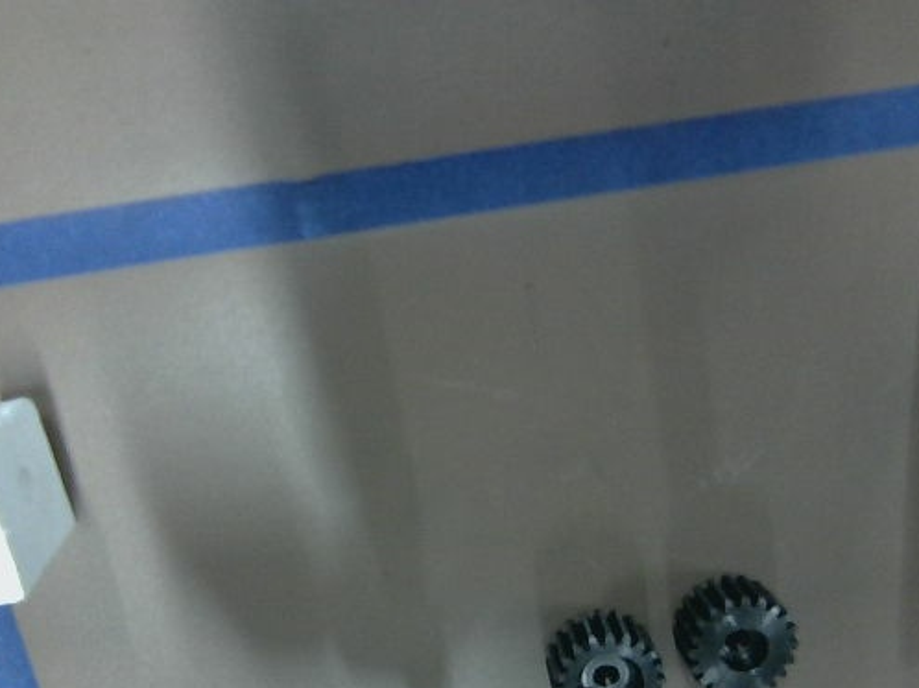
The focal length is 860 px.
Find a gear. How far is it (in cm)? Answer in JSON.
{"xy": [602, 659], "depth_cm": 16.3}
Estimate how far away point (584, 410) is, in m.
0.16
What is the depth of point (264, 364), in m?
0.15
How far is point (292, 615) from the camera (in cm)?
16.1
